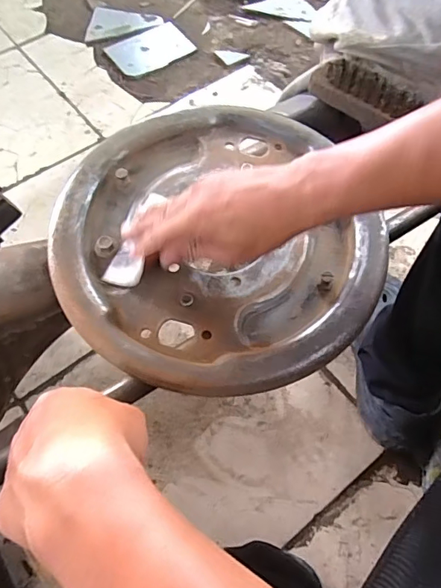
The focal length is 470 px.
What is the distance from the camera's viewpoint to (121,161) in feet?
1.50

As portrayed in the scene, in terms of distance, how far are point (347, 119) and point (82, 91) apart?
72.0 centimetres

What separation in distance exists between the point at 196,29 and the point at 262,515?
108.4cm

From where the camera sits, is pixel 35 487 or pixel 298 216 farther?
pixel 298 216

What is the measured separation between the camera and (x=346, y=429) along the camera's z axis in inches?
27.82

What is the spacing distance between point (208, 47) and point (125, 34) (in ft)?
0.66

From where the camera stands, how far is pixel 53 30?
43.60 inches

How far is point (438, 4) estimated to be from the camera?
0.44 meters

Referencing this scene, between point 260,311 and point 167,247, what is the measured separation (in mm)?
98

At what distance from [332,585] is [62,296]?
506mm

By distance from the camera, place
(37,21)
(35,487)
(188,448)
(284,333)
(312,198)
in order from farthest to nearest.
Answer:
(37,21), (188,448), (284,333), (312,198), (35,487)

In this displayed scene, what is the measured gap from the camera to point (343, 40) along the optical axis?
1.619 ft

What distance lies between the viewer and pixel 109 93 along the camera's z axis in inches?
39.90

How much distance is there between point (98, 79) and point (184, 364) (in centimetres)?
87.9

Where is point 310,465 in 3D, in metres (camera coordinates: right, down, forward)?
(0.130, 0.247, 0.675)

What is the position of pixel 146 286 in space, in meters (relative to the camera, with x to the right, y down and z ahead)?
(-0.064, -0.007, 0.405)

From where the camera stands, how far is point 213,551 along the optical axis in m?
0.20

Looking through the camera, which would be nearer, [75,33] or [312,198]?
[312,198]

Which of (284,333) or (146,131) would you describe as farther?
(146,131)

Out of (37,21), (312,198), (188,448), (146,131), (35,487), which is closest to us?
(35,487)

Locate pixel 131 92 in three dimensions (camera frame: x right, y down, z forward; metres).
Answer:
(-0.194, -0.441, 1.023)

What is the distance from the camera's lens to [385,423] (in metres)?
0.65

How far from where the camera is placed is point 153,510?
7.59 inches
